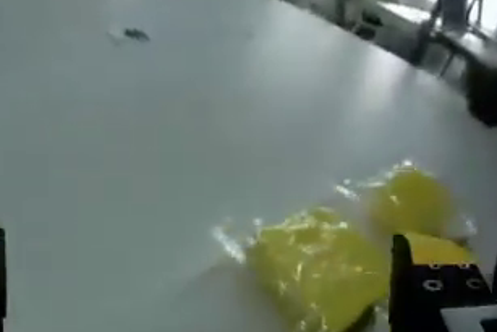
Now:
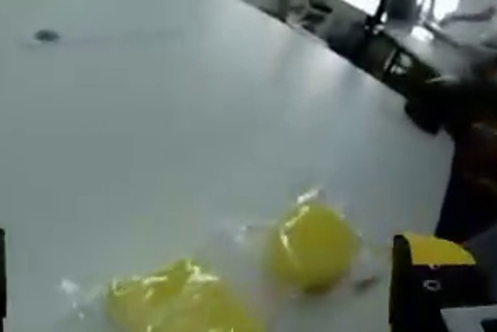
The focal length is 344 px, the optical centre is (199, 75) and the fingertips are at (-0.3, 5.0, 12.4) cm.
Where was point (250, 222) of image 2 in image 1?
[356, 186]
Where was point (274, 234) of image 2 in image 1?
[382, 194]
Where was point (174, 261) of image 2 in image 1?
[302, 214]
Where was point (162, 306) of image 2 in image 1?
[305, 250]
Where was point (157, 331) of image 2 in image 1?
[306, 270]
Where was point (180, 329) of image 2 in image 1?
[325, 269]
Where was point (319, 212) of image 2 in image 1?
[420, 177]
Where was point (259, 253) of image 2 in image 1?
[370, 211]
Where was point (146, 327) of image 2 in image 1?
[296, 267]
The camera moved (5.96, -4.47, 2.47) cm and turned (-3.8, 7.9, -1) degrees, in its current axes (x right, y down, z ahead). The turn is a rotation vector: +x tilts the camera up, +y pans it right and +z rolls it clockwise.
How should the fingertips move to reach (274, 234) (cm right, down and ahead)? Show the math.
In image 1: (382, 194)
Lens distortion: significant, but it mostly cancels in the depth
Corrected for the turn = (382, 194) rotated by (3.8, -7.9, 1) degrees = (320, 165)
Shift in y = 165 − 234 = -69 px
Pixels from centre = 165 − 75 = 90 px
Depth = (focal length × move down − pixels from centre × move ahead) / shift = (344 × (-4.47) − 90 × 2.47) / (-69) = (-1537.68 − 222.3) / (-69) = -1759.98 / (-69) = 25.5 cm
Right of the camera ≈ 6.1 cm
Down from the camera ≈ 12.9 cm
Offset = (right, down, depth) − fingertips = (6.1, 12.9, 25.5) − (-0.3, 5.0, 12.4) = (6.4, 7.9, 13.1) cm
Between the fingers? no
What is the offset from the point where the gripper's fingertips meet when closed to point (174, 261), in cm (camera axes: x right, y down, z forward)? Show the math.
In image 1: (302, 214)
Lens distortion: too large to triangulate
Depth ≈ 24.6 cm
Right of the camera ≈ -2.0 cm
Down from the camera ≈ 14.9 cm
Offset = (right, down, depth) − fingertips = (-2.0, 14.9, 24.6) − (-0.3, 5.0, 12.4) = (-1.7, 9.9, 12.2) cm
Between the fingers? no
